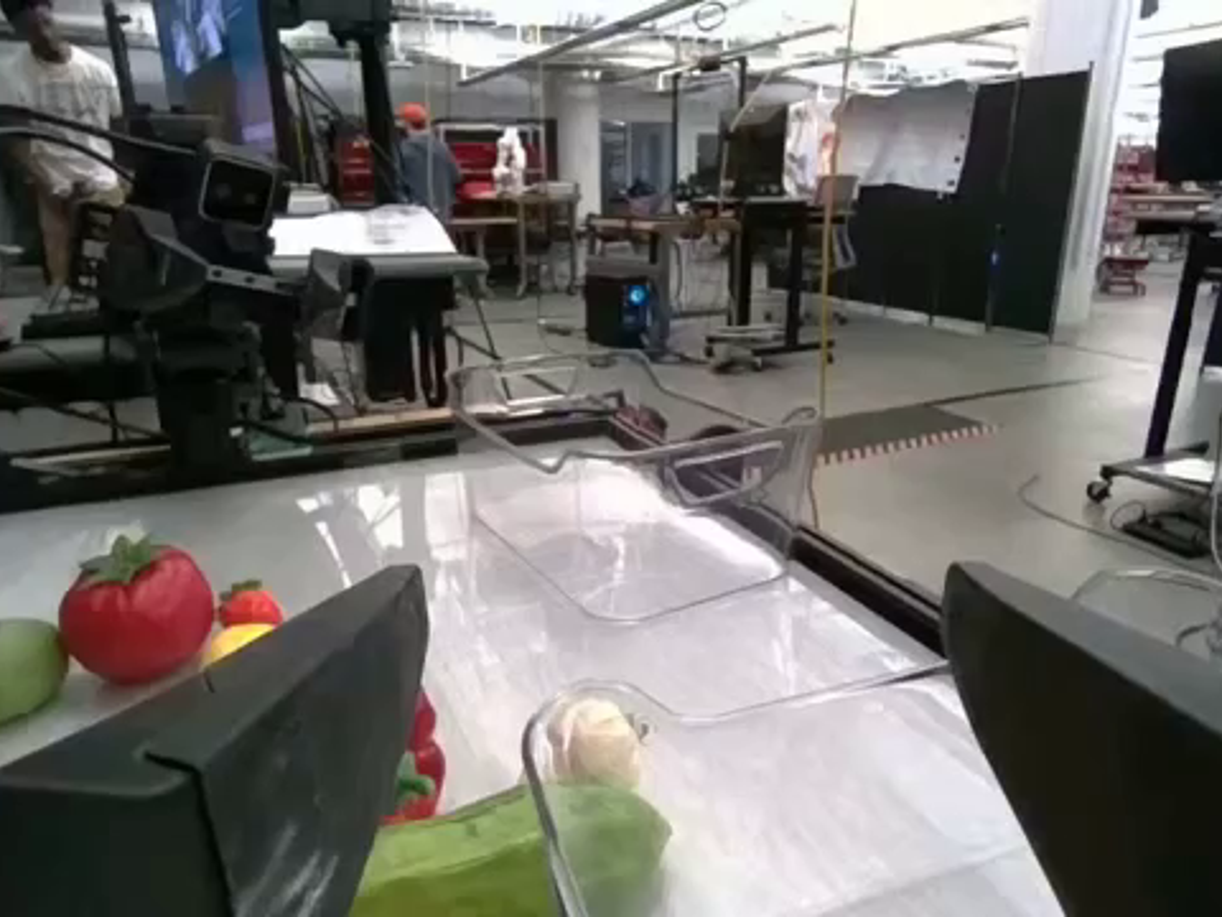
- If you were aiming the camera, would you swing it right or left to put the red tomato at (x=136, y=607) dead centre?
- Left
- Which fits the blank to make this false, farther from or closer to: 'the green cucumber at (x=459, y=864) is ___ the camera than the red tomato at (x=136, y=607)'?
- Farther from
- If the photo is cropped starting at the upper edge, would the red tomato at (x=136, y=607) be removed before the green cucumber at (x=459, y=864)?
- Yes
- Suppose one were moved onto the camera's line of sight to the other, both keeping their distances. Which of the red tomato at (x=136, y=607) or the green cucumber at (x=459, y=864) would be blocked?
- The red tomato
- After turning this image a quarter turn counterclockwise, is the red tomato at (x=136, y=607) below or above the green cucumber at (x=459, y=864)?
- Below
